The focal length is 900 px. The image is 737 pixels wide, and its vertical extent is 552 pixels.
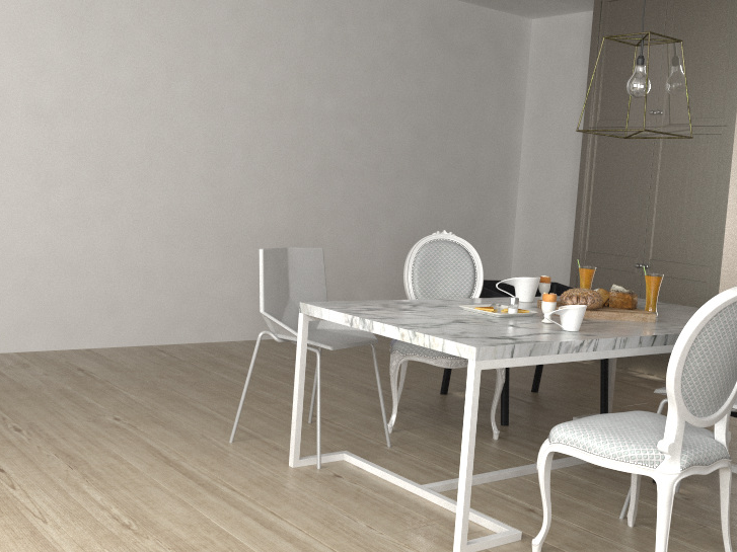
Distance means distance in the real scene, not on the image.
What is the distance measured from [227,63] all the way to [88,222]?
4.12 feet

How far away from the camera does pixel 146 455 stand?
10.4 ft

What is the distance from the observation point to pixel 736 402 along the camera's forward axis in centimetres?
271

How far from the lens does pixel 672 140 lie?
5.29 meters

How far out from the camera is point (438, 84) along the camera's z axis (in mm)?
6315

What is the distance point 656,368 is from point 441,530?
10.2ft

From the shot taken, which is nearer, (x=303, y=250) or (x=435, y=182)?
(x=303, y=250)

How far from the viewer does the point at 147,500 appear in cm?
274

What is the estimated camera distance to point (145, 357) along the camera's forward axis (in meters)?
4.87

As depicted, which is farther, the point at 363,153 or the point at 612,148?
the point at 363,153

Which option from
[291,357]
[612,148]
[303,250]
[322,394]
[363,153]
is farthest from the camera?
[363,153]

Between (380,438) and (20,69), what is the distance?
8.82ft

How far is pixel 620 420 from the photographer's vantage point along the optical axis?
8.39 ft

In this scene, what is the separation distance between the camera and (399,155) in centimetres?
617

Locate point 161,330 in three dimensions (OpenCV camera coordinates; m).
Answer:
(-1.21, 0.32, 5.24)

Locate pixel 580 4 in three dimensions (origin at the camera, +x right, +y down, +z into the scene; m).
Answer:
(1.47, -1.88, 6.19)

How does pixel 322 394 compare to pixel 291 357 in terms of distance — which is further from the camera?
pixel 291 357

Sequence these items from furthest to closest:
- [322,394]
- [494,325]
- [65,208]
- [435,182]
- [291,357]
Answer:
[435,182], [291,357], [65,208], [322,394], [494,325]

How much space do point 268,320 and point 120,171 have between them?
2032 millimetres

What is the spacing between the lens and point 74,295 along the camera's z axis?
193 inches

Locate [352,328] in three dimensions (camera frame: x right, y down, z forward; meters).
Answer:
(-0.06, 0.21, 3.55)

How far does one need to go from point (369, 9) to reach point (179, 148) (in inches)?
65.0

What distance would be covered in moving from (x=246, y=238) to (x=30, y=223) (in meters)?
1.31
